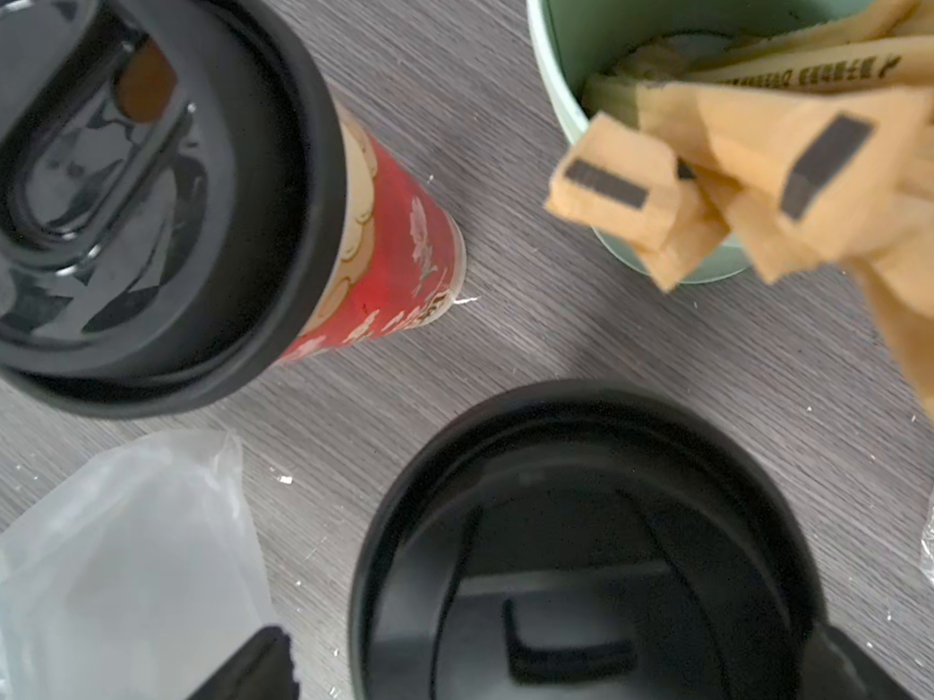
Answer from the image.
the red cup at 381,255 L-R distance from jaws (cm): left 4.7
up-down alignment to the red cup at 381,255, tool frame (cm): up 3.0
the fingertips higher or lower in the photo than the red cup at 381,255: lower
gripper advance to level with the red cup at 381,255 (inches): 3.3
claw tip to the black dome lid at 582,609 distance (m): 0.007
